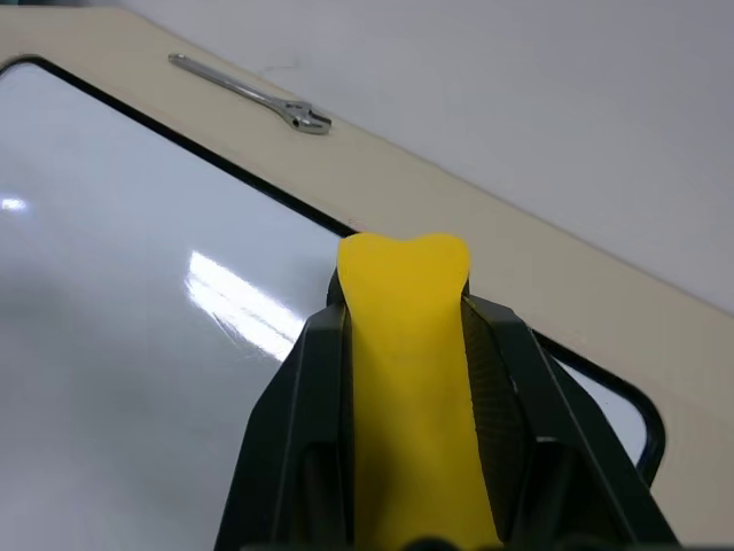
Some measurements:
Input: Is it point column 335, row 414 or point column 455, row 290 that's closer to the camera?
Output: Point column 335, row 414
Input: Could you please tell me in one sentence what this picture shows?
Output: A black gripper holds a yellow object with a lobed end above a glossy, black-edged white panel, with a silver metal tool lying on the beige surface beyond.
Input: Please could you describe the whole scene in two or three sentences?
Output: The view looks past dark gripper jaws with a bright yellow piece between them. Beneath is a glossy whitish panel with a black rim and rounded corners, reflecting a bright light. A shiny metal hand tool rests on the beige surface around the panel, and a plain pale area lies beyond it.
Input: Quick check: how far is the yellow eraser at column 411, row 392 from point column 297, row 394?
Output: 3.2 centimetres
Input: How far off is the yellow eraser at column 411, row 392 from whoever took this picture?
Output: 9.1 centimetres
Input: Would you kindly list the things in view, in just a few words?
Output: Yellow object, black gripper, silver tool, glossy panel, beige surface
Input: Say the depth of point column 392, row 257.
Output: 10.8 centimetres
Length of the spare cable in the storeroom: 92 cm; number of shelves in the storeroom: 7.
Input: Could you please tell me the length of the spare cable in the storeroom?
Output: The spare cable in the storeroom is 92 cm long.
